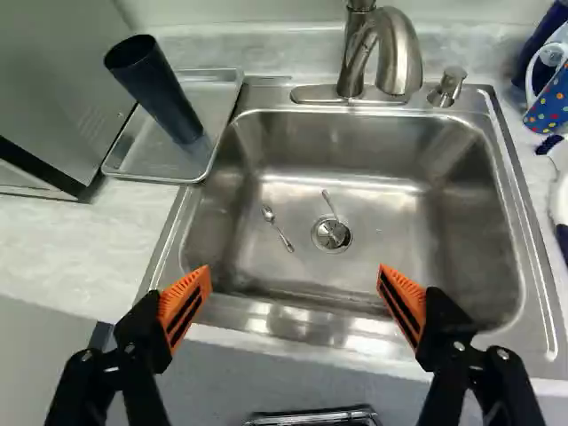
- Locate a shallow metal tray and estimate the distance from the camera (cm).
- 143,174, 43.5 centimeters
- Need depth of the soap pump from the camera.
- About 40.4 centimeters.
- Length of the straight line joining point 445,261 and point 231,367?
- About 105.9 centimeters.
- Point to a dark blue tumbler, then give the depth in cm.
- 153,87, 34.2 centimeters
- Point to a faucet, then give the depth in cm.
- 390,53, 22.6 centimeters
